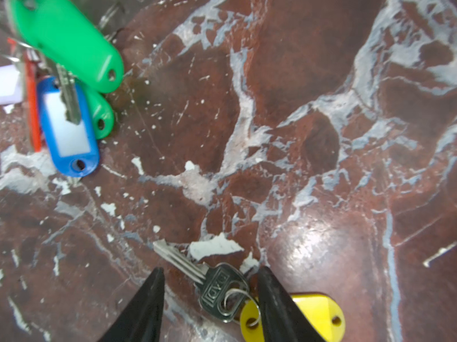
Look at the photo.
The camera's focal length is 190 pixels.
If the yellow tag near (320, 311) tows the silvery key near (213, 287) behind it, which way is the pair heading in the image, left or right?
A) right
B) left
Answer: A) right
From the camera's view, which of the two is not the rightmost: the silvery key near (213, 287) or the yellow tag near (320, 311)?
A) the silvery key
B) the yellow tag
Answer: A) the silvery key
